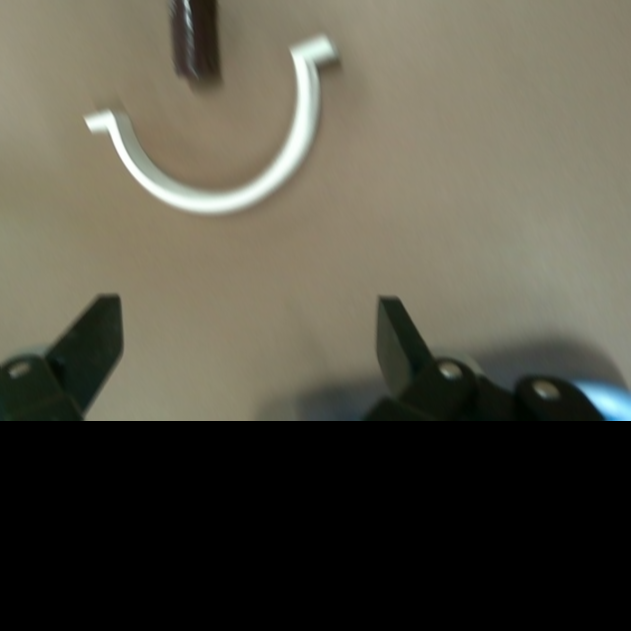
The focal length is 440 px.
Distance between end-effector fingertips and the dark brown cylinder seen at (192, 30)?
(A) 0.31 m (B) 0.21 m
B
